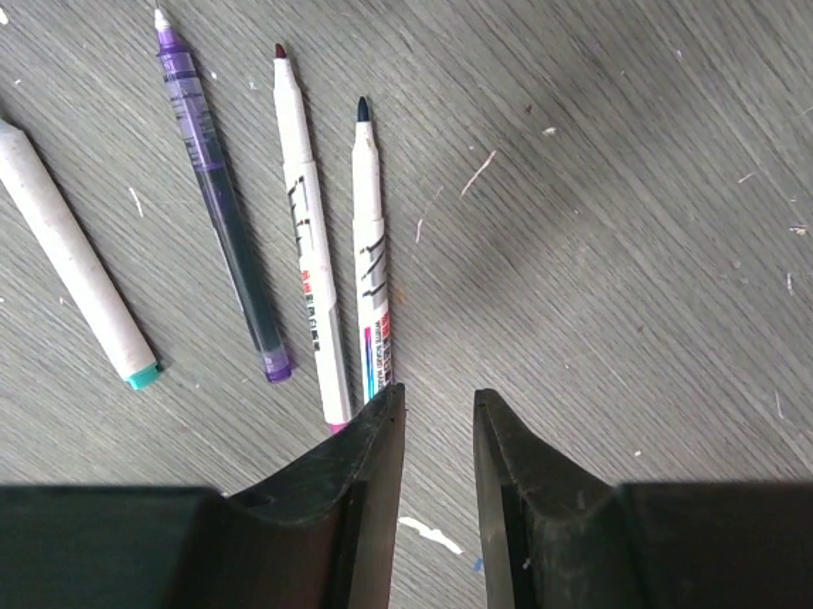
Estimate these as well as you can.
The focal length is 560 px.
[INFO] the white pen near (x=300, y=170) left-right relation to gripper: left
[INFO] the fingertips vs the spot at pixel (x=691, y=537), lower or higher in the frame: higher
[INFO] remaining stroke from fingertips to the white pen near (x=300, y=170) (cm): 6.4
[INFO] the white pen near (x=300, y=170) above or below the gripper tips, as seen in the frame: above
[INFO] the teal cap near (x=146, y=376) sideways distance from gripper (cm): 10.8 left
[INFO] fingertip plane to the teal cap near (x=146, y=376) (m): 0.035
